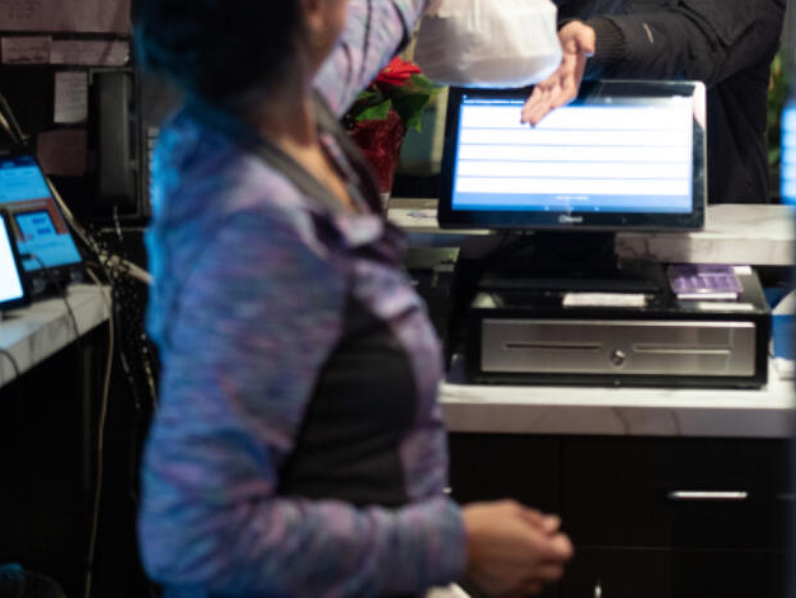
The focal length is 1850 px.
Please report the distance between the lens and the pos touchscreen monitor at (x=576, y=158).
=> 9.1 feet
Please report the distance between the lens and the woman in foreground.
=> 5.8 feet
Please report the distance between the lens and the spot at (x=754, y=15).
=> 10.4 feet
